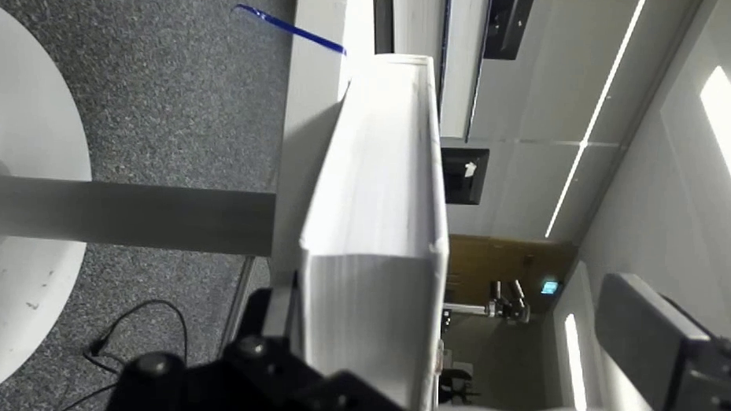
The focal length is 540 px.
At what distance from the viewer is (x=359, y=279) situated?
0.132 meters

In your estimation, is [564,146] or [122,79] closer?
[122,79]

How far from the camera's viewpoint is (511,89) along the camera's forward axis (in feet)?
16.322

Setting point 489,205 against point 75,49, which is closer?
point 75,49

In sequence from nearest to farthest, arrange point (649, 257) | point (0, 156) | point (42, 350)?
1. point (0, 156)
2. point (42, 350)
3. point (649, 257)

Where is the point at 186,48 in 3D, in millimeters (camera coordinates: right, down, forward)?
(-567, -495, 1694)

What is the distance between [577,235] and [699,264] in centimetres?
273.3

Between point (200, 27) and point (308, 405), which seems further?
point (200, 27)

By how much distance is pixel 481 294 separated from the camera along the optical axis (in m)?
6.764

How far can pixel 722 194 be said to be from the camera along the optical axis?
311.3 centimetres

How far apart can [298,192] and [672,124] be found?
167.92 inches

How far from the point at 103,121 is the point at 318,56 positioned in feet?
3.985

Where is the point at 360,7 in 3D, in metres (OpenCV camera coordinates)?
(-0.003, -0.100, 0.275)

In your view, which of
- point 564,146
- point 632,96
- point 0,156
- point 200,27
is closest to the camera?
point 0,156

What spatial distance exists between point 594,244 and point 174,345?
4709 millimetres

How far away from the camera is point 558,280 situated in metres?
6.424

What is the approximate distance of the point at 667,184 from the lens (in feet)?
13.048

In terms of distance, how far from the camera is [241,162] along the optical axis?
7.412 feet

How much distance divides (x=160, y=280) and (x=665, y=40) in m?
4.433

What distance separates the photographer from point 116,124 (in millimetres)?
1332

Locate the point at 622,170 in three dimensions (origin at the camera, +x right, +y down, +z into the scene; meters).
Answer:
(2.357, -0.319, 5.074)

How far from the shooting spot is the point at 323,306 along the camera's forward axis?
135mm

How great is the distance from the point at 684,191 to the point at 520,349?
3.169 meters
